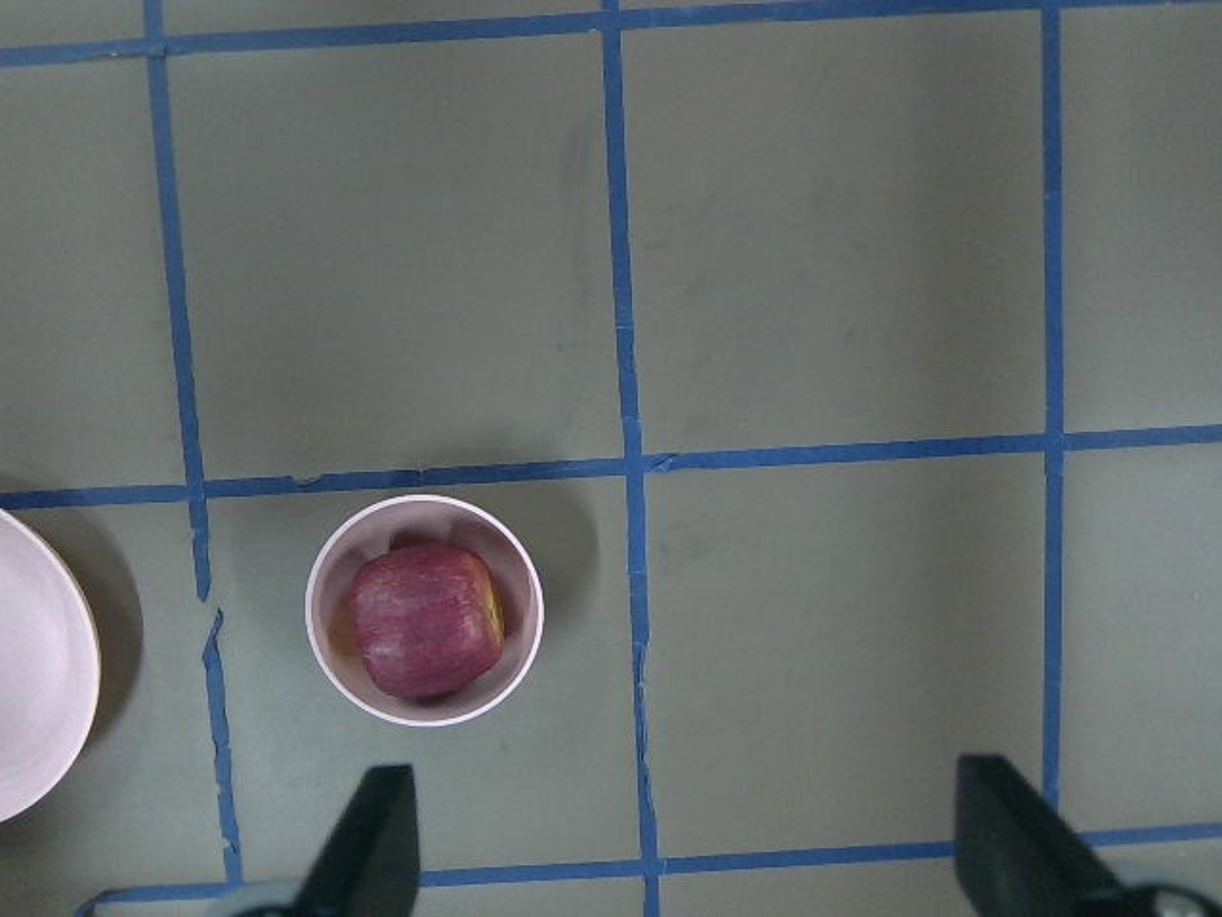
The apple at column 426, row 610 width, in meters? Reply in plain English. A grasp on the apple at column 426, row 610 requires a jaw opening of about 0.070 m.
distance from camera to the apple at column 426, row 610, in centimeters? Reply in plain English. In camera coordinates, the apple at column 426, row 610 has a depth of 44.1 cm.
